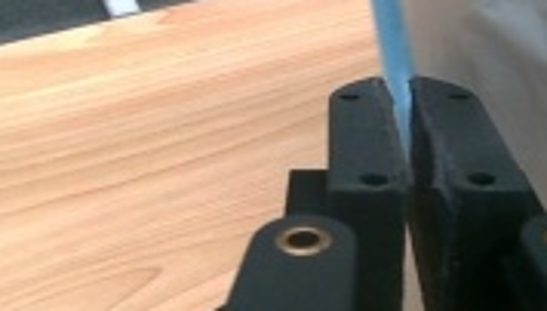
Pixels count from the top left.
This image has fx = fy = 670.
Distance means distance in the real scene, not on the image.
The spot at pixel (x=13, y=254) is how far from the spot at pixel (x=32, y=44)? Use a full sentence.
Between the spot at pixel (x=32, y=44) and the spot at pixel (x=13, y=254), the distance is 0.140 metres.
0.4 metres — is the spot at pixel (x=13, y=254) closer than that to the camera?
Yes.
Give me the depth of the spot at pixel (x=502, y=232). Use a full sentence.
In camera coordinates, the spot at pixel (x=502, y=232) has a depth of 0.077 metres.
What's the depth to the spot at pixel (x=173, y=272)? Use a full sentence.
The z-distance from the camera to the spot at pixel (x=173, y=272) is 0.256 metres.
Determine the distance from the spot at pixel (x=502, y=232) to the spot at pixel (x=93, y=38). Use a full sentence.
The direct distance between the spot at pixel (x=502, y=232) and the spot at pixel (x=93, y=38) works out to 0.322 metres.
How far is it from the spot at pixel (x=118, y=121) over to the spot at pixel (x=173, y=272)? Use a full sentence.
The real-world distance between the spot at pixel (x=118, y=121) and the spot at pixel (x=173, y=272) is approximately 0.091 metres.
